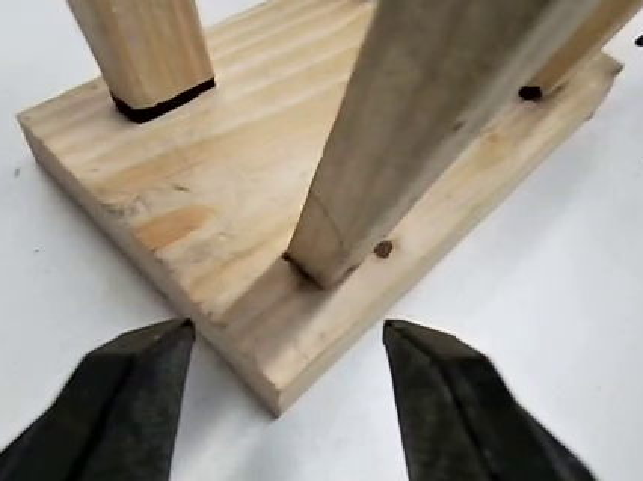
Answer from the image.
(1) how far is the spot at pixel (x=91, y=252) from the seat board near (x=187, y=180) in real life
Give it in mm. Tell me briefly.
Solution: Just about 46 mm.
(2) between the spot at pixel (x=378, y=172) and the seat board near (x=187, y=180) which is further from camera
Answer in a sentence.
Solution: The more distant is the seat board near (x=187, y=180).
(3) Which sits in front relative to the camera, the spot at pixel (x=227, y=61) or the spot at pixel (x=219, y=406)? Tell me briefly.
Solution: The spot at pixel (x=219, y=406), it seems.
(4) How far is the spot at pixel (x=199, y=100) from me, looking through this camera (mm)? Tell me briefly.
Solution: Looks like 175 mm.
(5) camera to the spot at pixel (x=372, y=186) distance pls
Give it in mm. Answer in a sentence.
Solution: The camera is 89 mm from the spot at pixel (x=372, y=186).
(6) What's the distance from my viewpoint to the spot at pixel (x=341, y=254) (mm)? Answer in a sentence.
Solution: That's 118 mm.
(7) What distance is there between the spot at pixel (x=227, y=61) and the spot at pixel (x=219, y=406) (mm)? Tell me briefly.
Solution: Around 135 mm, point to point.
